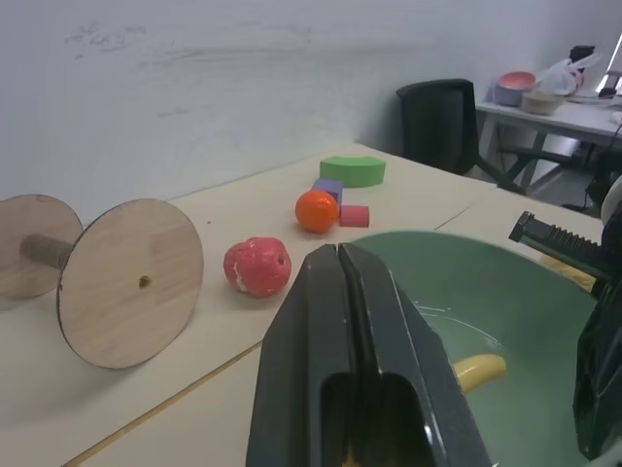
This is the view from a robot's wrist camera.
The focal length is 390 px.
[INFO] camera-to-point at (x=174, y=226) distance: 39 cm.
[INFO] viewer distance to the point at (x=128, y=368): 37 cm.
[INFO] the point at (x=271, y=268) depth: 43 cm.
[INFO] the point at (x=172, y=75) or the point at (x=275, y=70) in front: The point at (x=172, y=75).
